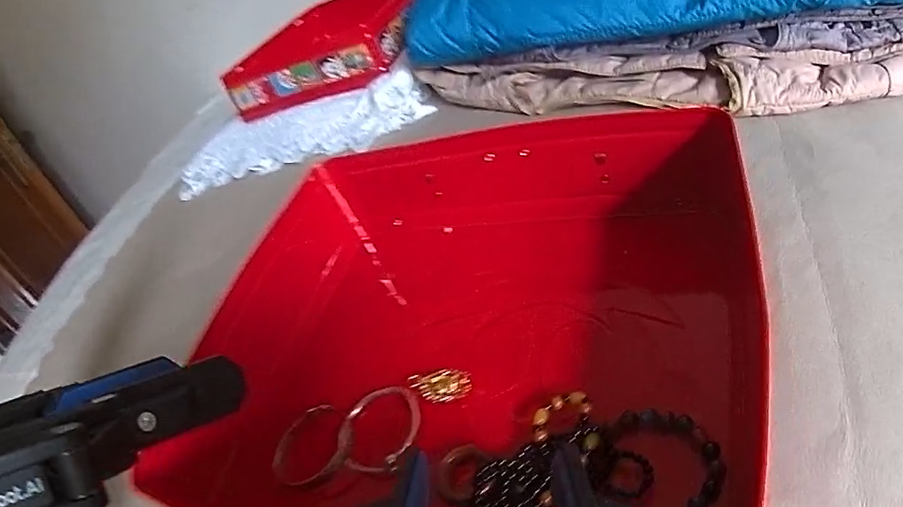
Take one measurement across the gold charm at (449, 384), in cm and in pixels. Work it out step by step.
Real span ≈ 2.9 cm
Edge pixels: (416, 392), (471, 379)
Apparent span = √((471 - 416)² + (392 - 379)²) = 57 px
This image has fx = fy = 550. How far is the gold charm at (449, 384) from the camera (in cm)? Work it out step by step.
Depth = focal length × real span / apparent span = 550 × 2.9 / 57 = 28.0 cm
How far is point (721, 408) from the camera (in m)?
0.210
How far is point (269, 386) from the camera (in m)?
0.294
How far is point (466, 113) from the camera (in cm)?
44.8
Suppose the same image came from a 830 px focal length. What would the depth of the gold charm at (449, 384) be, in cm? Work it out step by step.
Depth = focal length × real span / apparent span = 830 × 2.9 / 57 = 42.2 cm
